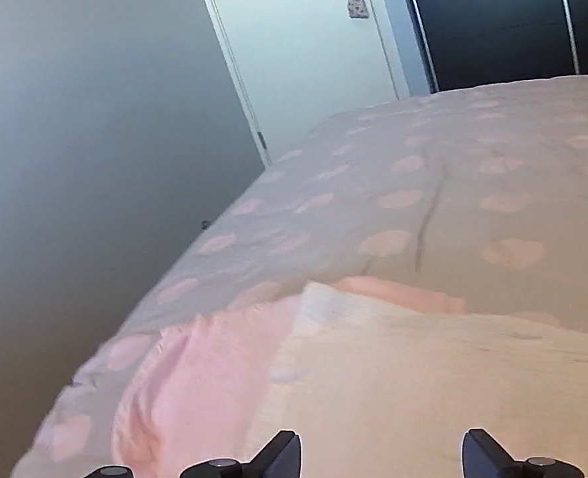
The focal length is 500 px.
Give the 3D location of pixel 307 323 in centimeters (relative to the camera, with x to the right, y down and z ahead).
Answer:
(0.9, 6.2, 36.7)

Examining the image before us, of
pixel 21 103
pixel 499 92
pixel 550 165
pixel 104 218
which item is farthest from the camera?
pixel 104 218

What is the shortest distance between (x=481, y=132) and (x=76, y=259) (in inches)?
51.32

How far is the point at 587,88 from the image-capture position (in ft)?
3.588

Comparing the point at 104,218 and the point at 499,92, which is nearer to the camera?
the point at 499,92

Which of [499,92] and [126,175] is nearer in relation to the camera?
[499,92]

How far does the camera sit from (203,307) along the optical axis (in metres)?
0.681

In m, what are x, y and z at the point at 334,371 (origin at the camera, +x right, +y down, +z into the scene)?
(0.026, 0.087, 0.322)

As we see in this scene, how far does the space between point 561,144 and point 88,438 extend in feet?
2.820

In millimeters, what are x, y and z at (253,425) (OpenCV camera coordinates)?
(-30, 121, 312)

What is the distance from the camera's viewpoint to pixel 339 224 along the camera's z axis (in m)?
0.769

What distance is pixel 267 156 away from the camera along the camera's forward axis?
2.711 meters

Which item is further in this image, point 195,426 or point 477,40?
point 477,40

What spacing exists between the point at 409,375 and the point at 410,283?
0.256 metres

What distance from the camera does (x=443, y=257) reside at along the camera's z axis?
57.4cm

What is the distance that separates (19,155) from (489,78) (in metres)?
1.972

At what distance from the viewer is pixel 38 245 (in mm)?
1448

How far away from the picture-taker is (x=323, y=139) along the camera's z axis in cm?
131.6

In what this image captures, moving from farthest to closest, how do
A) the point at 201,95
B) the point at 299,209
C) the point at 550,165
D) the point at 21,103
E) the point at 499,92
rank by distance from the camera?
the point at 201,95, the point at 21,103, the point at 499,92, the point at 299,209, the point at 550,165

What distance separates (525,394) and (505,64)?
219.9cm

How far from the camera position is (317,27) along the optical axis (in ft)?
7.472

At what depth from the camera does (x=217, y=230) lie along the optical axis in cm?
96.4

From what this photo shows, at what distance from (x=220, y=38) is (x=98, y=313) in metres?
1.542
